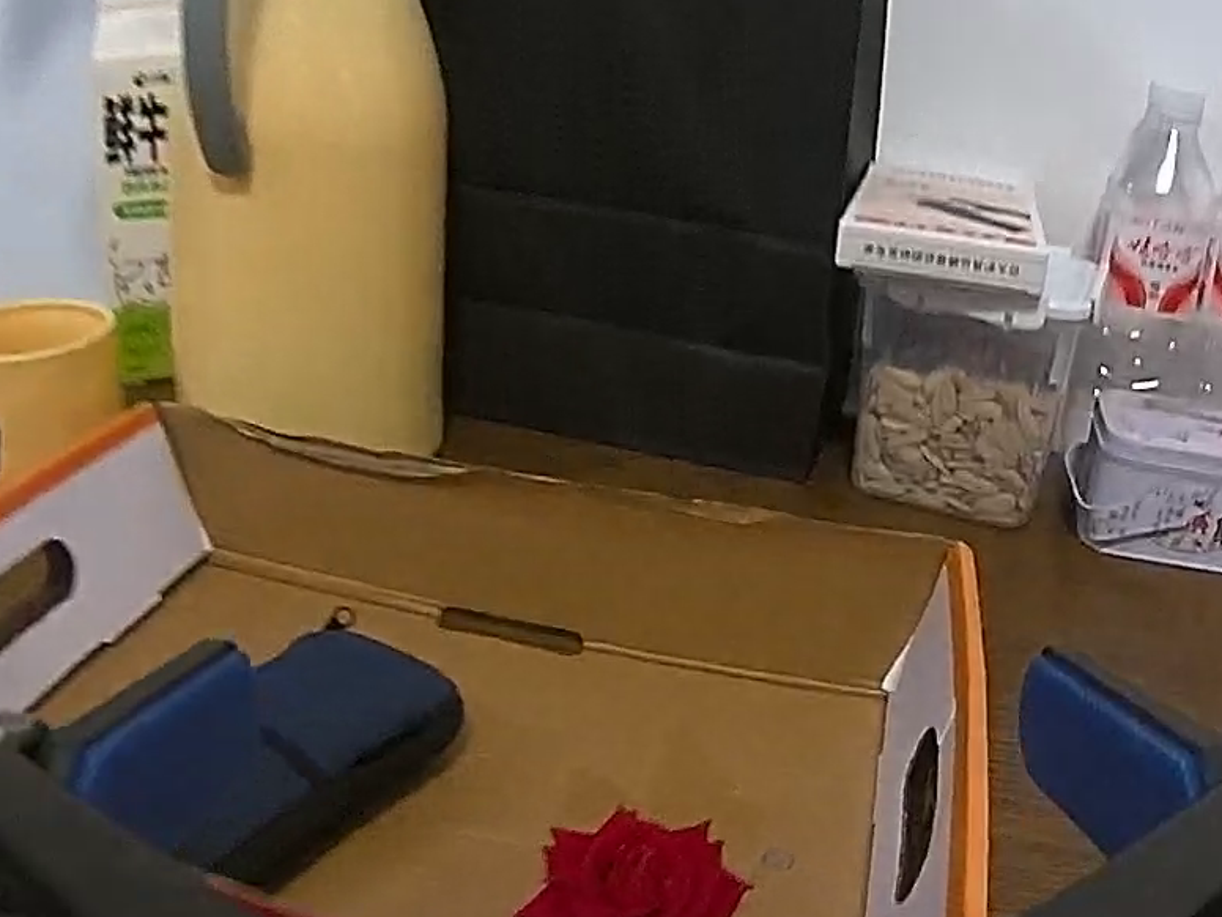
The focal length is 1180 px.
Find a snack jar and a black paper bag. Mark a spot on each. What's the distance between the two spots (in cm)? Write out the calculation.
Snack jar: at (959, 372), depth ≈ 55.9 cm
Black paper bag: at (654, 10), depth ≈ 57.3 cm
Difference across the image ≈ 23.6 cm
Depth difference = 57.3 - 55.9 = 1.4 cm
Distance = √(difference across the image² + depth difference²) = √(23.6² + 1.4²) = 23.6 cm
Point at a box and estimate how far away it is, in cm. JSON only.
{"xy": [777, 679], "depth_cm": 43.2}
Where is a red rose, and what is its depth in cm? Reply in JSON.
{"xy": [636, 898], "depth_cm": 28.6}
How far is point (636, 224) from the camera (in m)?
0.605
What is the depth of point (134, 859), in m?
0.068
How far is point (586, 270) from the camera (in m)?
0.622
